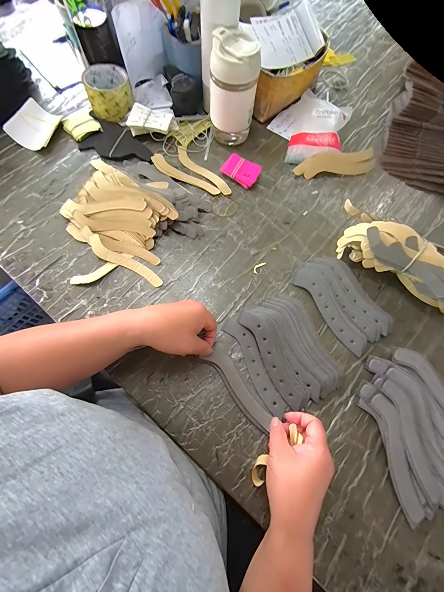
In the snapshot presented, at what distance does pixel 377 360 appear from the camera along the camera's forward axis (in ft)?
1.270

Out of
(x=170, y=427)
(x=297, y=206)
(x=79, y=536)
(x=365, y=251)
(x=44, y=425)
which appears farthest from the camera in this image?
(x=297, y=206)

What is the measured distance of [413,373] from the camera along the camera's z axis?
376 millimetres

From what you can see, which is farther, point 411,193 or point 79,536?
point 411,193

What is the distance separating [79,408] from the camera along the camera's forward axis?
249 mm

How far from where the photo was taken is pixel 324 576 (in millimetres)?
304

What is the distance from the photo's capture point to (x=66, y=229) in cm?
44.6

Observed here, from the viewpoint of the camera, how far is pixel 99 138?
1.686 feet

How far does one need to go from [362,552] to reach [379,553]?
0.071 feet

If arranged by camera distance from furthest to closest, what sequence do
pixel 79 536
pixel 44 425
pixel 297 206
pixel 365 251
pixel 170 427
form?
pixel 297 206 → pixel 365 251 → pixel 170 427 → pixel 44 425 → pixel 79 536

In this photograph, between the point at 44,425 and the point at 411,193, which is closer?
the point at 44,425

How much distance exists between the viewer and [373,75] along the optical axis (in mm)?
617

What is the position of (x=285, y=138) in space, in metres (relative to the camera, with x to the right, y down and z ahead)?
(0.135, -0.333, 0.541)

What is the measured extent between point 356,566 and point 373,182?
0.607 m

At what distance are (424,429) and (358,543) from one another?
0.170 metres

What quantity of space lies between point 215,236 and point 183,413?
0.294 metres

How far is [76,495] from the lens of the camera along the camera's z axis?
19.2 cm

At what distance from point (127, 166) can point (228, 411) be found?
1.509 ft

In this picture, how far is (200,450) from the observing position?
345 mm

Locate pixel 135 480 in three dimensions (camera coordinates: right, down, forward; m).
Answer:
(-0.076, 0.162, 0.225)

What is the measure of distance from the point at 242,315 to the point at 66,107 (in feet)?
1.910

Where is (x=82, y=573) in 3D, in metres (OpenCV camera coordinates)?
(-0.091, 0.181, 0.166)

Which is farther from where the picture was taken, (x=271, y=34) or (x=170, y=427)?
(x=271, y=34)
